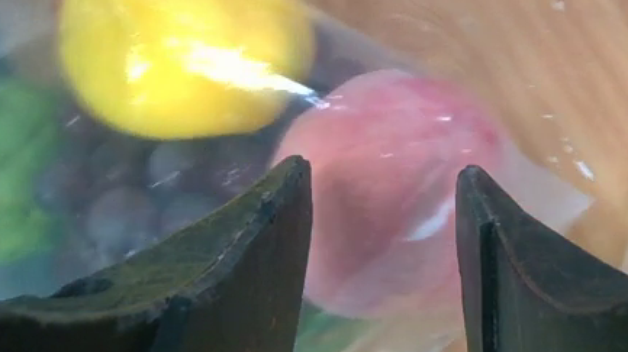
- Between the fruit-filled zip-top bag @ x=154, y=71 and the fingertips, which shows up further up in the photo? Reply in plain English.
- In the photo, the fruit-filled zip-top bag @ x=154, y=71 appears further up.
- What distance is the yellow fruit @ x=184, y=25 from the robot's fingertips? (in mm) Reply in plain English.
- The straight-line distance between the gripper tips and the yellow fruit @ x=184, y=25 is 67 mm.
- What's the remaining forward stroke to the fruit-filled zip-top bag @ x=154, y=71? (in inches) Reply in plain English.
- The fruit-filled zip-top bag @ x=154, y=71 lies ahead of the gripper tips, along the gripper axis, by 1.2 in.
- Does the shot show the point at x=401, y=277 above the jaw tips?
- No.
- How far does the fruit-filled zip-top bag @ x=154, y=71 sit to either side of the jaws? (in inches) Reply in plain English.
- The arm's lateral step to align the jaws with the fruit-filled zip-top bag @ x=154, y=71 is 2.5 in left.
